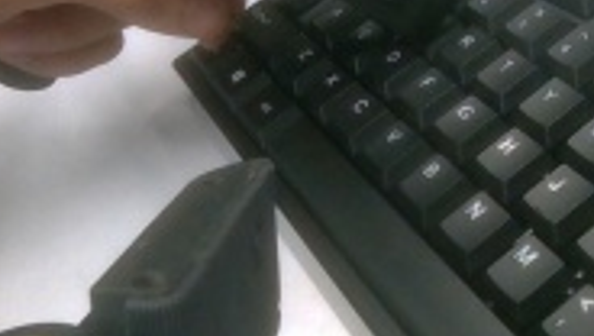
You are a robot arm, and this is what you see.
I want to know how far the point at (x=518, y=134) is from the camera. (Unit: metres) No need to be exact. Tell me briefly.

0.18 m or so.

I want to know how far the point at (x=104, y=72) is from the camera. (Unit: metres) No need to be exact. Tell me briefly.

0.32 m or so.

I want to know how far the point at (x=343, y=172) is from the camera. (Unit: metres) No need to be exact. Tell me briefly.

0.20 m or so.

I want to know how far the point at (x=127, y=159) is from the camera. (Unit: metres) No need to be exact. Tell me briefly.

0.28 m or so.

